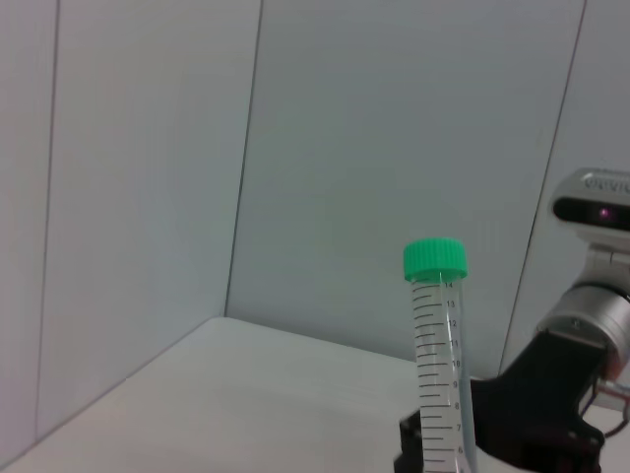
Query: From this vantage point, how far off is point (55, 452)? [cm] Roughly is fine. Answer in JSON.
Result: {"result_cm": 49}
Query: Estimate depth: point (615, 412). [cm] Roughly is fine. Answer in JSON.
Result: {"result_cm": 75}
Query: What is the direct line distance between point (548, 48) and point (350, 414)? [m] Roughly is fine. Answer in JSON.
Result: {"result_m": 0.48}
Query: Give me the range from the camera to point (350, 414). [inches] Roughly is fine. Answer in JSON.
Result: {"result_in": 25}
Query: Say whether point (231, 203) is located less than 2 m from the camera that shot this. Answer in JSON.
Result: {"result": true}
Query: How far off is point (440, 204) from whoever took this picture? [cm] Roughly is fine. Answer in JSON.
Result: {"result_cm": 77}
